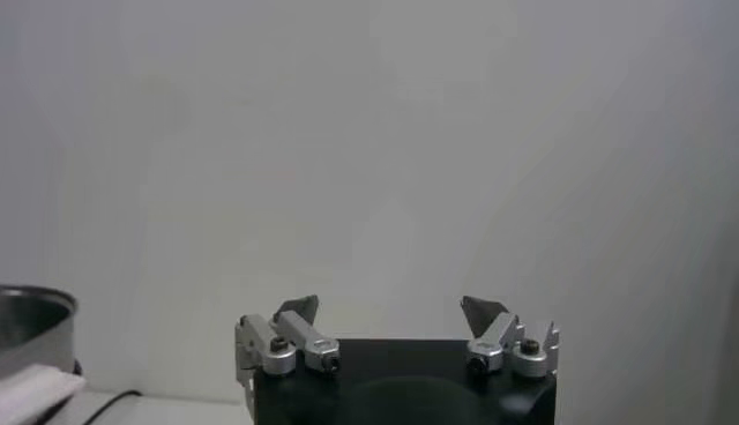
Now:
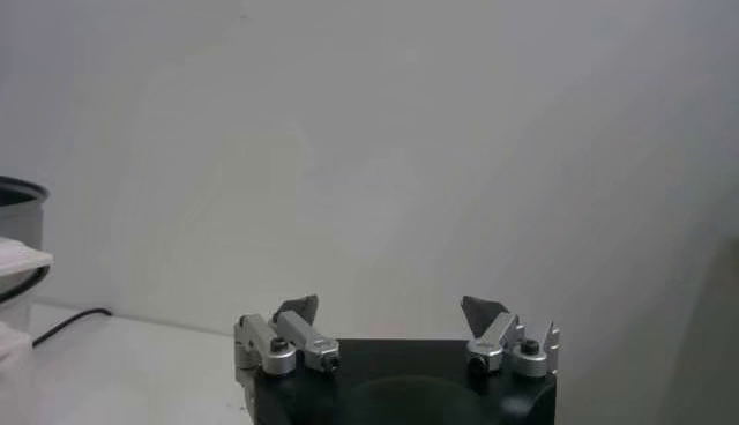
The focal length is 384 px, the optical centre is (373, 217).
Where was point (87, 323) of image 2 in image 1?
[122, 407]
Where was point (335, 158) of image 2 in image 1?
[342, 223]
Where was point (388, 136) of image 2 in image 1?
[391, 197]
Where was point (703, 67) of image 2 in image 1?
[692, 99]
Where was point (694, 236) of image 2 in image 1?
[710, 263]
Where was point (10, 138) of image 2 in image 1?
[39, 234]
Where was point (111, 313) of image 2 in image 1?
[141, 394]
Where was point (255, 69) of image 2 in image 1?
[258, 147]
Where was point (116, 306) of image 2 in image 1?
[144, 385]
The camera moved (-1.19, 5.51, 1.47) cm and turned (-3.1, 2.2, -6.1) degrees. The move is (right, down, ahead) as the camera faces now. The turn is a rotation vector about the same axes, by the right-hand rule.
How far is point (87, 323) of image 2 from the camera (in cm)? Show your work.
In image 1: (122, 407)
Lens distortion: small
Without the rotation = (122, 407) rotated by (3.1, -2.2, 6.1) degrees = (89, 358)
Shift in y = 358 - 323 = 35 px
Pixels from centre = 358 - 217 = 141 px
Depth = (focal length · move down - pixels from centre · move ahead) / shift = (384 · 5.51 - 141 · 1.47) / 35 = (2115.84 - 207.27) / 35 = 1908.57 / 35 = 54.5 cm
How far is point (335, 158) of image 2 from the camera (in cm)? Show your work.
In image 1: (342, 223)
Lens distortion: small
Without the rotation = (342, 223) rotated by (3.1, -2.2, 6.1) degrees = (328, 198)
Shift in y = 198 - 158 = 40 px
Pixels from centre = 198 - 217 = -19 px
Depth = (focal length · move down - pixels from centre · move ahead) / shift = (384 · 5.51 - (-19) · 1.47) / 40 = (2115.84 - (-27.93)) / 40 = 2143.77 / 40 = 53.6 cm
